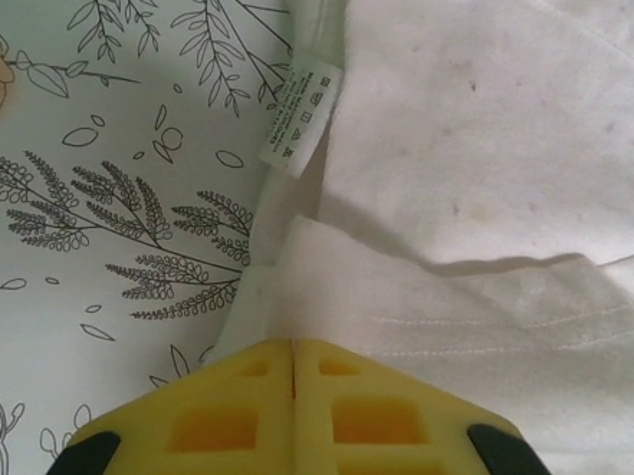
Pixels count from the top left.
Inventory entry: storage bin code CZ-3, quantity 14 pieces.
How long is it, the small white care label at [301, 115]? About 3 cm.
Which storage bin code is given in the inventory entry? CZ-3
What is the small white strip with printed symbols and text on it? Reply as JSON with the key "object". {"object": "care label"}
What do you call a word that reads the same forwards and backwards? A word that reads the same in both directions is called a palindrome.
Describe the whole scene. A pale, off-white piece of fabric with some small spots and visible stitching lies folded over a white surface printed with black line drawings of leafy sprigs. A small white tag sticks out from its edge. The yellow jaws of a gripper come in from the bottom of the view.
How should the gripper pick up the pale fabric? Pinch a raised fold or edge of the cloth gently and lift slowly so it doesn't slip or snag.
